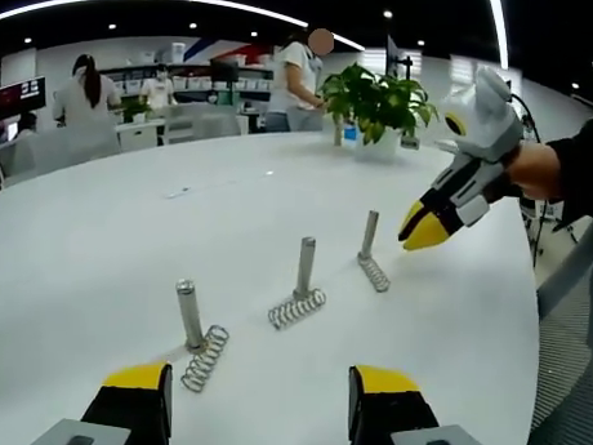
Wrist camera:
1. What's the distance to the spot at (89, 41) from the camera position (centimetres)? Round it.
Around 321 cm.
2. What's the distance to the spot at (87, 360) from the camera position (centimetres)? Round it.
Around 14 cm.
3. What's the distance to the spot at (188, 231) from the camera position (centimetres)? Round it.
Around 34 cm.
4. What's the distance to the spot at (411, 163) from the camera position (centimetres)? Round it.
Around 98 cm.
